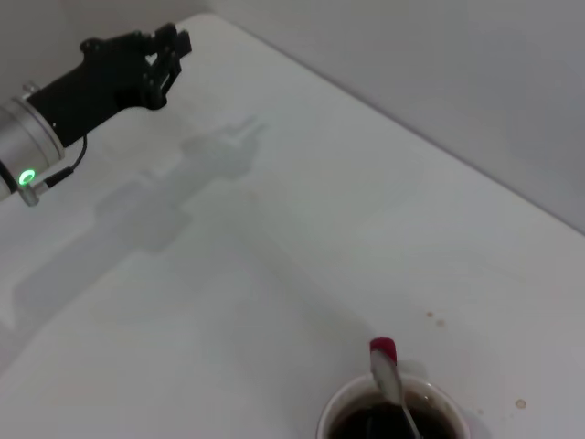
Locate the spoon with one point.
(392, 385)
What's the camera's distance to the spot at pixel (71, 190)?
Approximately 0.565 meters.
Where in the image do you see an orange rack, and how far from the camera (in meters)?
Orange rack not found.
